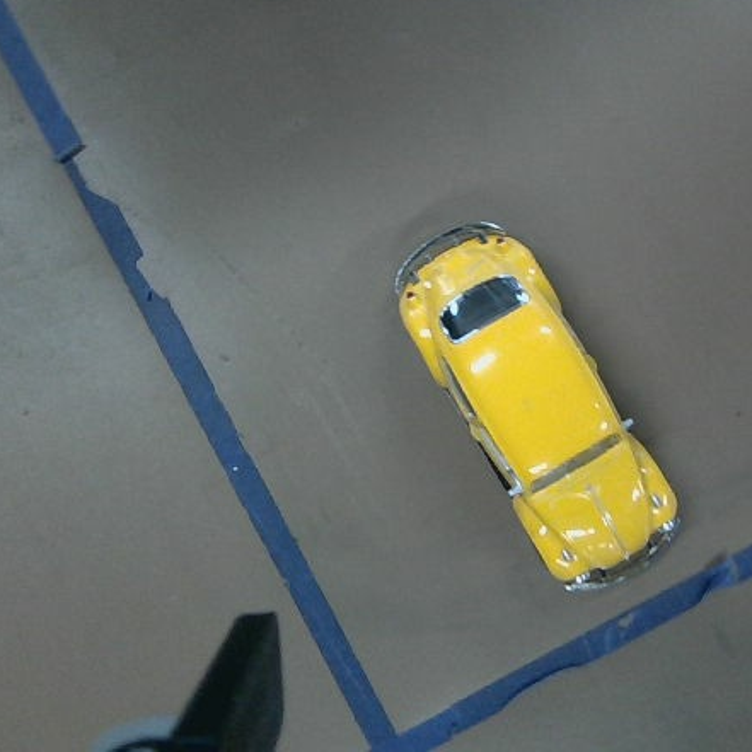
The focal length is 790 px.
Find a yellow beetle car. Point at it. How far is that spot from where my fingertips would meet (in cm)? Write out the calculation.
Where the fingertips would meet: at (515, 628), depth ≈ 16.0 cm
Yellow beetle car: at (595, 503), depth ≈ 24.8 cm
Ahead = object depth - fingertip depth = 24.8 - 16.0 = 8.8 cm
Right of the fingertips ≈ 3.2 cm
Down from the fingertips ≈ -0.7 cm
Straight-line distance = sqrt(ahead^2 + right^2 + down^2) = sqrt(8.8^2 + 3.2^2 + (-0.7)^2) = 9.4 cm
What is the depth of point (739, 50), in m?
0.273
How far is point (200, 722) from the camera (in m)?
0.111
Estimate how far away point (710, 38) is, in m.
0.273
